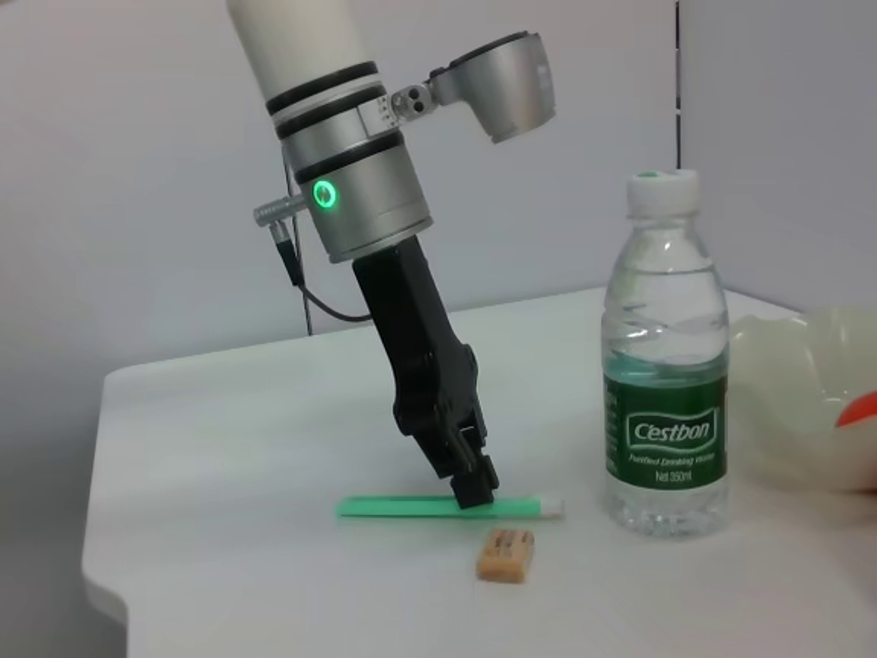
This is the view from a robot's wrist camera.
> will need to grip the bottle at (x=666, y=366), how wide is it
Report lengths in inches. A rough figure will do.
2 in or so.
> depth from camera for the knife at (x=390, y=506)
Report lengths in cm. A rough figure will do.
Close to 51 cm.
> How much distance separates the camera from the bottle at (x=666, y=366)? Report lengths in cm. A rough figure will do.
Approximately 44 cm.
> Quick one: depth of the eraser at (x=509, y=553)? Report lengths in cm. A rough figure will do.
It's roughly 44 cm from the lens.
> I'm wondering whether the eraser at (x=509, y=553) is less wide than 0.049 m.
Yes.
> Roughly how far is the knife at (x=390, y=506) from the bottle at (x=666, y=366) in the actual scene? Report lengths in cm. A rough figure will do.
Looks like 17 cm.
